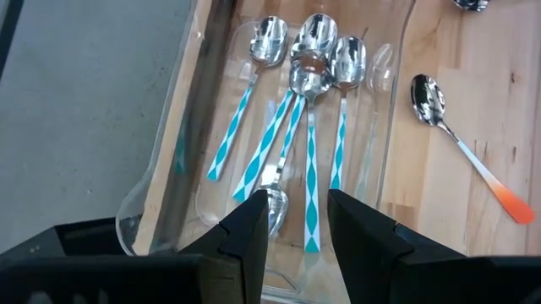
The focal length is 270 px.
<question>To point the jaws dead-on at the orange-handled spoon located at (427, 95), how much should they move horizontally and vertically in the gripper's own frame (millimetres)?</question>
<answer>Right 134 mm, up 20 mm.</answer>
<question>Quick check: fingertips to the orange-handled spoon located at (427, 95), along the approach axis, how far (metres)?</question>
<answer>About 0.164 m.</answer>
